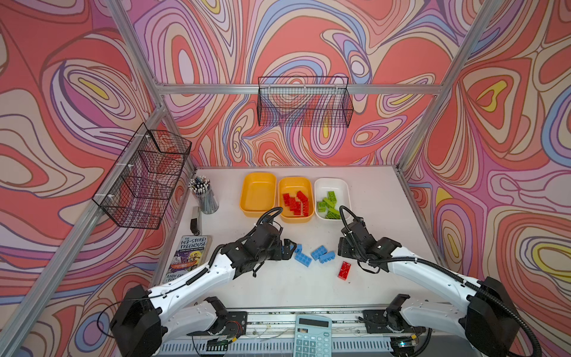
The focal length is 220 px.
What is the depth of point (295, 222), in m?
1.01
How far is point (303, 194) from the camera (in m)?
1.09
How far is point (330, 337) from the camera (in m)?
0.70
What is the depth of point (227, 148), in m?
1.20
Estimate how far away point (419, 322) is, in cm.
59.4
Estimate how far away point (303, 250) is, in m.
0.93
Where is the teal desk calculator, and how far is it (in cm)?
(313, 332), 70.9 cm
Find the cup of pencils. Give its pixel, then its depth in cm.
(200, 186), 91.5 cm
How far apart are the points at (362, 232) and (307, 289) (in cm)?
33.8
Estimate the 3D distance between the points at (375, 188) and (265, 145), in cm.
62.8
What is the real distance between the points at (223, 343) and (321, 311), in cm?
34.4
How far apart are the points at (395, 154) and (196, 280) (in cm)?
119.2
